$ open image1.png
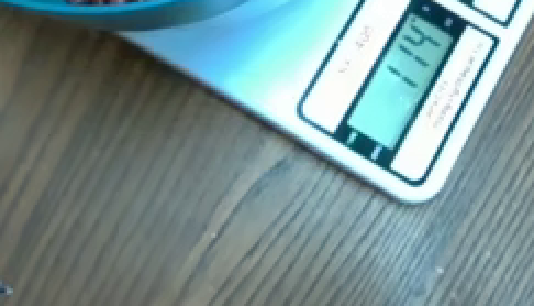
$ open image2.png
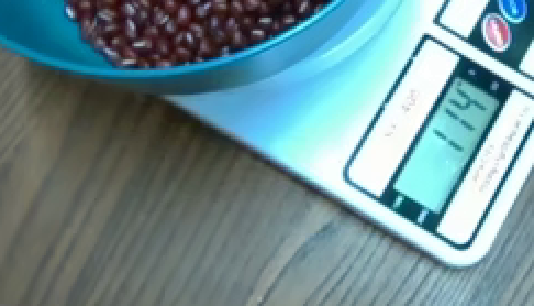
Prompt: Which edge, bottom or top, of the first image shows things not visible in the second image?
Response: bottom

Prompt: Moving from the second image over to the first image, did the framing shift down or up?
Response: down

